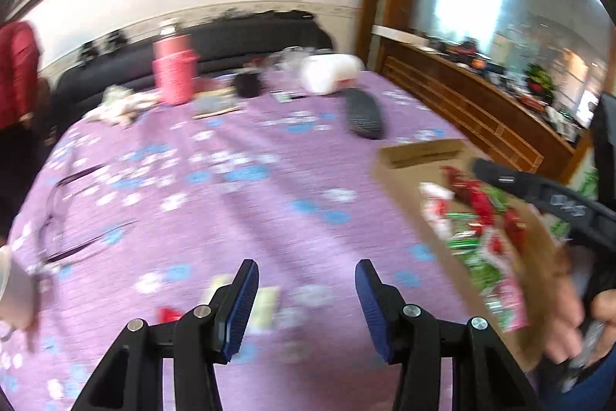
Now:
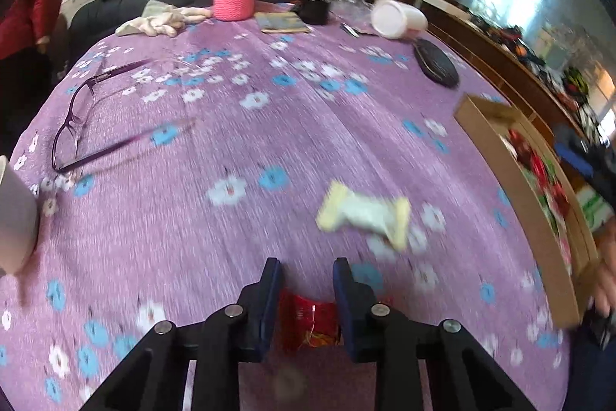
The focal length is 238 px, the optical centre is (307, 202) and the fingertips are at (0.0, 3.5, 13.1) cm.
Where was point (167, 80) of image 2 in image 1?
[117, 181]
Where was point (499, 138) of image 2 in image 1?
[412, 188]
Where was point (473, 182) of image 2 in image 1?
[374, 246]
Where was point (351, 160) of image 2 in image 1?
[234, 251]
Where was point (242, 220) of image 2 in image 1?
[157, 303]
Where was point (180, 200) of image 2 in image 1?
[123, 287]
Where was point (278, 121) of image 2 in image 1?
[187, 221]
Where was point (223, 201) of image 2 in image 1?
[146, 290]
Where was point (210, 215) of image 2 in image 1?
[139, 299]
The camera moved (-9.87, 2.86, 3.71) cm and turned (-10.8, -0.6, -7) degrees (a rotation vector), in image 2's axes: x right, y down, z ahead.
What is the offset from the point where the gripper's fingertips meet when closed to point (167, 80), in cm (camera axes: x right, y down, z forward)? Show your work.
Same point in image 1: (117, 181)
Lens distortion: too large to triangulate
Depth ≈ 20.8 cm
Right of the camera ≈ -15.7 cm
Down from the camera ≈ -13.8 cm
From the fingertips = (right, down, depth) - fingertips = (-15.7, -13.8, 20.8) - (0.0, 3.5, 13.1) = (-15.7, -17.3, 7.7) cm
Would the fingertips close on that exact spot? no
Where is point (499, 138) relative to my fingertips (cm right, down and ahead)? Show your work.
Same point in image 1: (412, 188)
Lens distortion: too large to triangulate
Depth ≈ 18.7 cm
Right of the camera ≈ 20.7 cm
Down from the camera ≈ -6.9 cm
From the fingertips = (right, down, depth) - fingertips = (20.7, -6.9, 18.7) - (0.0, 3.5, 13.1) = (20.7, -10.4, 5.6) cm
Would the fingertips close on that exact spot? no
